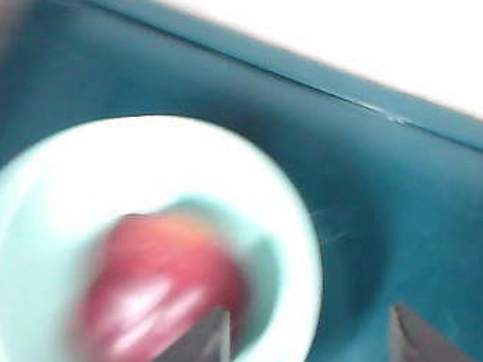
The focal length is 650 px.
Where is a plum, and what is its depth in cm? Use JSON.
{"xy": [167, 268], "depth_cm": 23.0}
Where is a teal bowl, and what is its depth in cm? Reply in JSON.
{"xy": [23, 247], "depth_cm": 23.9}
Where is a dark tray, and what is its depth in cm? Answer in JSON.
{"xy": [446, 214], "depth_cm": 25.8}
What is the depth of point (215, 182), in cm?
25.1
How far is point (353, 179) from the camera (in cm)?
26.7
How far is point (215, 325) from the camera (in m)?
0.113
